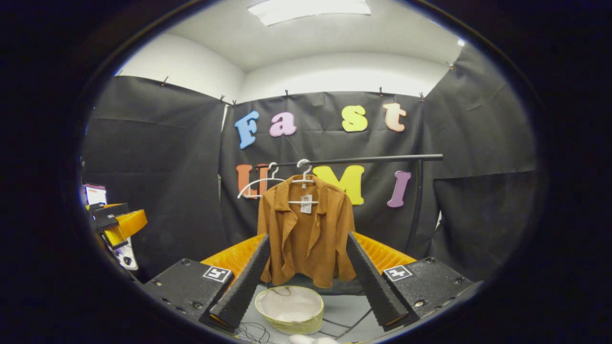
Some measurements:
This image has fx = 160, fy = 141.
Report the depth value at the spot at (306, 125).
[A] 2161 mm [B] 1131 mm
Answer: B
Report the depth value at the spot at (200, 243).
[A] 961 mm [B] 1423 mm
Answer: A
Report the depth value at the spot at (182, 187).
[A] 1795 mm [B] 906 mm [C] 7046 mm [D] 3556 mm
Answer: B
Report the depth value at the spot at (291, 147).
[A] 1136 mm [B] 1727 mm
Answer: A
